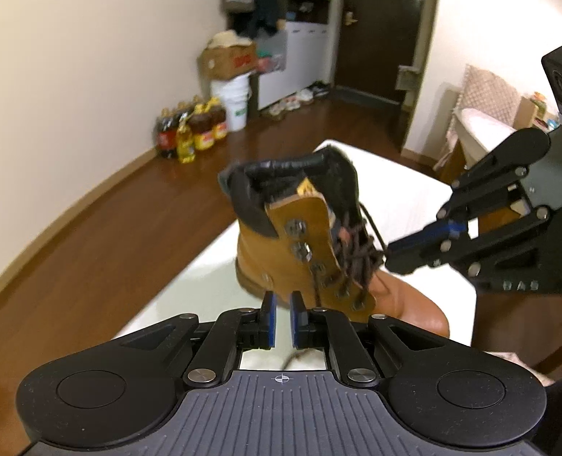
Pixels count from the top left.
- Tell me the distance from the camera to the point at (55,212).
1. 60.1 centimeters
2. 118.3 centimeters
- 2
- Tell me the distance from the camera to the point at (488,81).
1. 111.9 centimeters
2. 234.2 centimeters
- 1
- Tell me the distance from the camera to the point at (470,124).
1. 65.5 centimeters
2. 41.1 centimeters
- 1
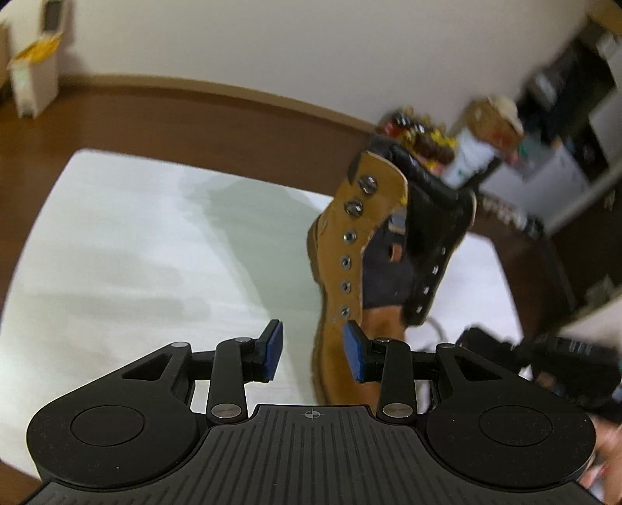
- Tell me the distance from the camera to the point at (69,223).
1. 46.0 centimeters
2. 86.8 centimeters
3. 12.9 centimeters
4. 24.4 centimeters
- 4
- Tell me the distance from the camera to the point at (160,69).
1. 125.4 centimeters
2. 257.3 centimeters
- 1
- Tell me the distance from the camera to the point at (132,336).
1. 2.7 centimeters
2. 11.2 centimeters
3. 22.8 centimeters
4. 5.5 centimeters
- 3
